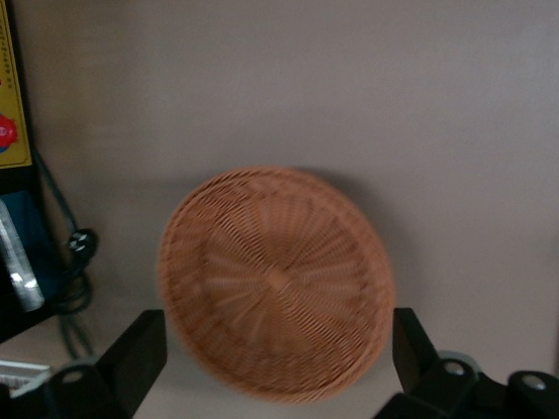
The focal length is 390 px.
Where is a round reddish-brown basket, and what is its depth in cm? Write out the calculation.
Location: (275, 272)
Opposite edges: (189, 195), (364, 371)
Size in the image = √((364 − 189)² + (371 − 195)²) = 248 px
Physical size ≈ 29.0 cm
Distance from the camera = focal length × physical size / size in the image = 390 × 29.0 / 248 = 45.6 cm
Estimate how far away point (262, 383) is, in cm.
49.5
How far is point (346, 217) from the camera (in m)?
0.426
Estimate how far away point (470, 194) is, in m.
0.445
